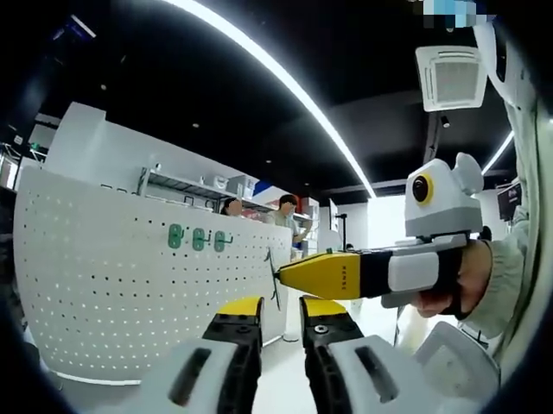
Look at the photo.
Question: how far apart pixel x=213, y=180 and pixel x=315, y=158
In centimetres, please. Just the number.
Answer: 203.3

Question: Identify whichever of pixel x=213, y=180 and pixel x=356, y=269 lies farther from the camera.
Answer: pixel x=213, y=180

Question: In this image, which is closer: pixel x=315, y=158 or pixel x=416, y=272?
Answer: pixel x=416, y=272

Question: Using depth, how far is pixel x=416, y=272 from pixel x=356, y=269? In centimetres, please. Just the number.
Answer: 3.6

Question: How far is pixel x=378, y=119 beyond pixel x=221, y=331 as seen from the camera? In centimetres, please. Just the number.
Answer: 220.8

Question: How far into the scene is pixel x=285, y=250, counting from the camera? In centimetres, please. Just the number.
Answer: 55.4

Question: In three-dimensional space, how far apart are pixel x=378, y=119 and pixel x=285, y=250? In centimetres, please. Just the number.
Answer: 275.1

